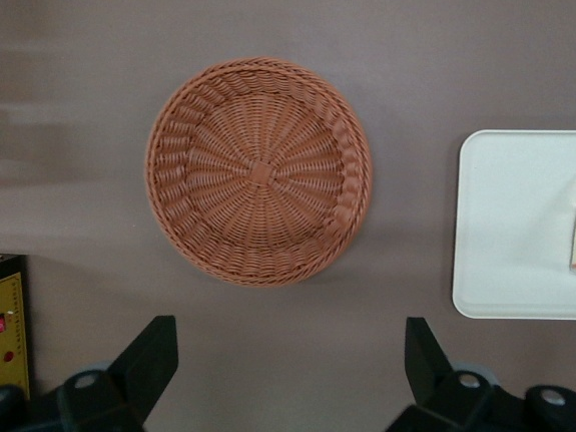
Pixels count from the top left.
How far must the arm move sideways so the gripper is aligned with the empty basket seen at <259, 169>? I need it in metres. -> Left by 0.073 metres
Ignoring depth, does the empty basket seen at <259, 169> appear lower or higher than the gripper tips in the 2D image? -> Higher
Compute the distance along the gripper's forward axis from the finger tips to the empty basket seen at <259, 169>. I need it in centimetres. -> 38.1 centimetres
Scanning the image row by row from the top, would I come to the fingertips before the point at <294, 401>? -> Yes
